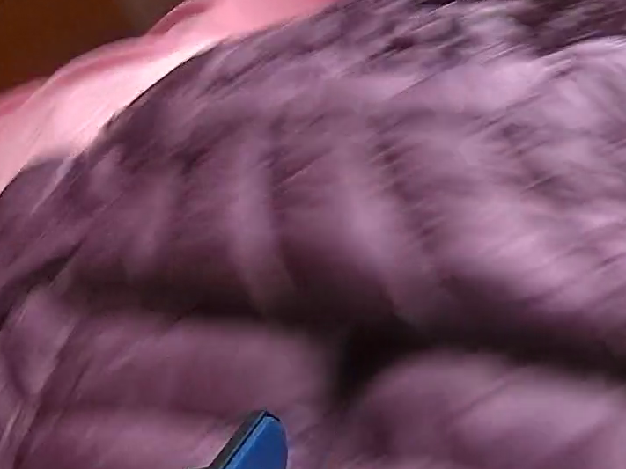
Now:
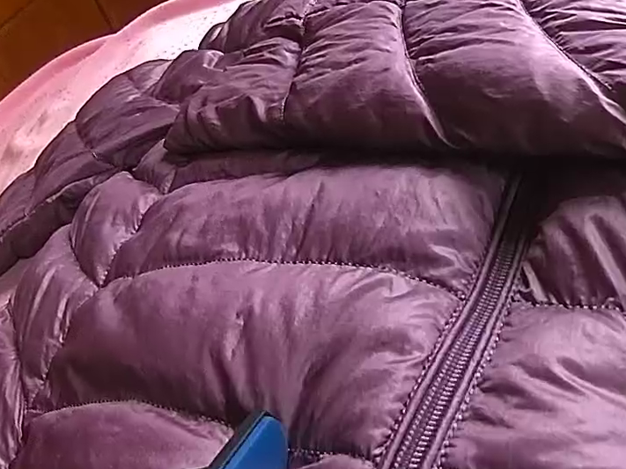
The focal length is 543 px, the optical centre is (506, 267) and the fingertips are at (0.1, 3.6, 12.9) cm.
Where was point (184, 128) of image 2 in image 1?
[85, 262]
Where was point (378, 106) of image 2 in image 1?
[233, 267]
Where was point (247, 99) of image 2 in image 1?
[135, 240]
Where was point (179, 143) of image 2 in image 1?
[82, 275]
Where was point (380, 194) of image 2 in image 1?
[244, 352]
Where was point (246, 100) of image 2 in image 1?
[133, 241]
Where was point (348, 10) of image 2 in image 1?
[219, 137]
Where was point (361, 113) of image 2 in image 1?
[220, 272]
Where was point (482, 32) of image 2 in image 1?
[323, 192]
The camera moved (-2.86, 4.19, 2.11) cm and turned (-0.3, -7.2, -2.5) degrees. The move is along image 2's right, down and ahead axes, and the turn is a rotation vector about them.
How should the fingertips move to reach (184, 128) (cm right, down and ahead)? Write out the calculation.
Same point in image 1: (85, 262)
Lens distortion: too large to triangulate
Depth by eye ≈ 17.7 cm
Right of the camera ≈ -12.4 cm
Down from the camera ≈ -5.4 cm
Offset = (right, down, depth) − fingertips = (-12.4, -5.4, 17.7) − (0.1, 3.6, 12.9) = (-12.5, -9.0, 4.8) cm
Is that point where the fingertips would close? no
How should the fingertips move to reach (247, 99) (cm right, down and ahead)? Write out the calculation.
Same point in image 1: (135, 240)
Lens distortion: too large to triangulate
Depth by eye ≈ 16.7 cm
Right of the camera ≈ -9.0 cm
Down from the camera ≈ -5.9 cm
Offset = (right, down, depth) − fingertips = (-9.0, -5.9, 16.7) − (0.1, 3.6, 12.9) = (-9.1, -9.5, 3.8) cm
Is that point where the fingertips would close? no
